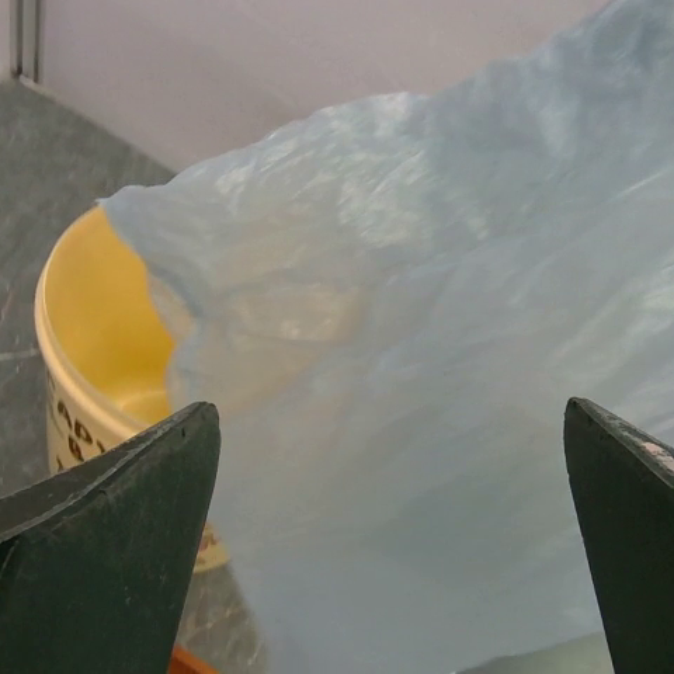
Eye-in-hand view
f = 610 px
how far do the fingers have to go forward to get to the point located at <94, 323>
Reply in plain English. Along the gripper's pointing direction, the point located at <94, 323> lies ahead of the fingertips by 0.233 meters.
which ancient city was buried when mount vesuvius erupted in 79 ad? pompeii was buried by the eruption, along with nearby herculaneum.
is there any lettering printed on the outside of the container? yes, there's dark lettering on its side.
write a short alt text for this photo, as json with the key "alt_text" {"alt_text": "a thin pale plastic sheet or bag between two dark gripper fingers, partly covering a yellow tub on a grey floor"}
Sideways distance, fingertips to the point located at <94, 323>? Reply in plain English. Relative to the jaws, the side-to-side position of the point located at <94, 323> is 0.235 meters left.
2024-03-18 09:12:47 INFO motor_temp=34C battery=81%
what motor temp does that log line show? 34 °c
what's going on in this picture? a crinkly, see-through plastic sheet or bag fills much of the view between two dark gripper fingers, with a yellow container behind it on a grey floor.
